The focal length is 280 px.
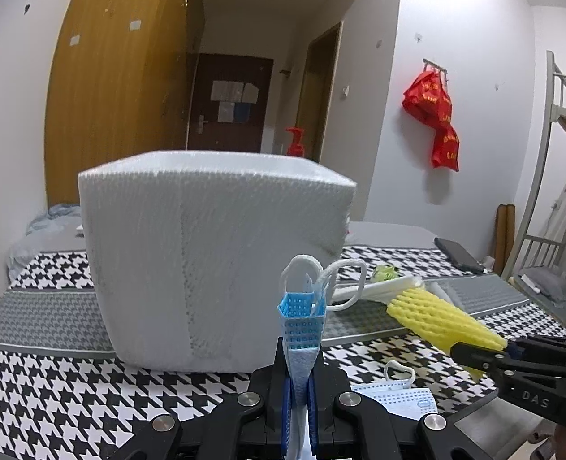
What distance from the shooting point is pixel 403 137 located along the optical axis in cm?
141.9

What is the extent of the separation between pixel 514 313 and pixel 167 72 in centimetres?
221.9

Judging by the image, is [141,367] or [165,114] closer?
[141,367]

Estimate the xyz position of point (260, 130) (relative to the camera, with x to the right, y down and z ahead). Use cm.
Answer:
(-33.3, -143.5, 377.1)

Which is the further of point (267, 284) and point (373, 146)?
point (373, 146)

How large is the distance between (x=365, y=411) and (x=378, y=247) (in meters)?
0.50

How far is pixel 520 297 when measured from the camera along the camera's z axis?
397mm

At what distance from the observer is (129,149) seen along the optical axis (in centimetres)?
121.3

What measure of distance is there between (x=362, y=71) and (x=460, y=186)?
1021 mm

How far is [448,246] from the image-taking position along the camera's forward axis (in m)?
0.57

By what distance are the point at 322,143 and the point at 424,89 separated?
101.8 cm

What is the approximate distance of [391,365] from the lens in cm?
22.9

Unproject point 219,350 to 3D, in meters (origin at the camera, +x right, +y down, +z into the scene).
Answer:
(-0.049, 0.090, 0.191)

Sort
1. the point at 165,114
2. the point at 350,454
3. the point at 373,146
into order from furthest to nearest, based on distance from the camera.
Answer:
the point at 165,114, the point at 373,146, the point at 350,454

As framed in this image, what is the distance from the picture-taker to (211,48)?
3169mm

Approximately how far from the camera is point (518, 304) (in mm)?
371

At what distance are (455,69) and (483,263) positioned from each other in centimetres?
154.1

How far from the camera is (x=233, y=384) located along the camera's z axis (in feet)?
0.64

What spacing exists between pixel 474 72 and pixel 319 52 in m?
1.58

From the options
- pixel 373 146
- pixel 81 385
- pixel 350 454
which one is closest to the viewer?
pixel 350 454

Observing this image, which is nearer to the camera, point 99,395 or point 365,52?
point 99,395

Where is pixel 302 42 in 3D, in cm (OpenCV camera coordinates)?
(19.0, -228.0, 276.8)

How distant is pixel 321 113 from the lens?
2428 millimetres
